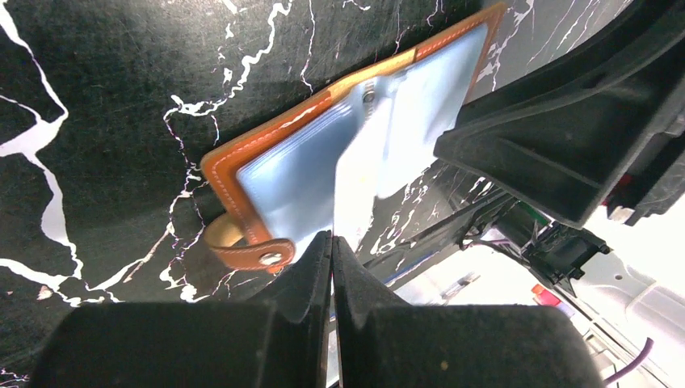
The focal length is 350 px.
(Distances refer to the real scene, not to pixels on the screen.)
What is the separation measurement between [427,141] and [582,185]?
0.268 feet

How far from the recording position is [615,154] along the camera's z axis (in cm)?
14.4

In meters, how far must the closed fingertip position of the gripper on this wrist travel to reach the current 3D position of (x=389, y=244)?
0.200

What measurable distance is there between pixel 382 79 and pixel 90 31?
10.5cm

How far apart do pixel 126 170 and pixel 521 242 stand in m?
0.521

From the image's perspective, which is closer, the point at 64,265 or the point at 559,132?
the point at 64,265

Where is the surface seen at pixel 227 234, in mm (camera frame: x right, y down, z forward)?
(-49, 16, 157)

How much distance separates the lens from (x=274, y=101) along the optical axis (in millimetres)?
131

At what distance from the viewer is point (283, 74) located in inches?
4.93

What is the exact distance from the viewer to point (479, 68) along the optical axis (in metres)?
0.202

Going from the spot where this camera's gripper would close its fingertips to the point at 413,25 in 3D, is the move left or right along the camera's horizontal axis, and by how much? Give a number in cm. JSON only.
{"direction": "right", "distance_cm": 3.6}

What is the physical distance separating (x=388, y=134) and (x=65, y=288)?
0.153 metres

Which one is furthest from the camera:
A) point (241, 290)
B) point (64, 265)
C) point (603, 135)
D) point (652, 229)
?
point (652, 229)

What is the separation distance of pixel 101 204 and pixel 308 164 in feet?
0.264

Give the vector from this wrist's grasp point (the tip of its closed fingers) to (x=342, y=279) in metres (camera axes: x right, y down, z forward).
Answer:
(0.004, 0.004, -0.057)

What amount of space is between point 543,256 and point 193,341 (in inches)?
21.03

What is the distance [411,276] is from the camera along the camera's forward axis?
493mm

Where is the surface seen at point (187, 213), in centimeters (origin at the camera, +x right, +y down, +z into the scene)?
(-6.2, 0.7, 14.5)

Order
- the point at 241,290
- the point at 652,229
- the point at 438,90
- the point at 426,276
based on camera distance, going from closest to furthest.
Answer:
1. the point at 438,90
2. the point at 241,290
3. the point at 426,276
4. the point at 652,229

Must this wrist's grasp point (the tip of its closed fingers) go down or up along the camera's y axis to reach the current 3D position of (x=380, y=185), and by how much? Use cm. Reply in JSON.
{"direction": "up", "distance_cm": 2.5}

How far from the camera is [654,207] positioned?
5.88 inches

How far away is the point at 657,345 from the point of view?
0.374m

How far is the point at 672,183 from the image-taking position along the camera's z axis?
142 millimetres

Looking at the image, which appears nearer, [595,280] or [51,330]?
[51,330]

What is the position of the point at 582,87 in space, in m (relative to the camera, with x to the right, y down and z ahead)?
(0.099, -0.044, 0.139)

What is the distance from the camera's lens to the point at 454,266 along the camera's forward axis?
25.96 inches

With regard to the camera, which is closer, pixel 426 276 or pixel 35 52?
pixel 35 52
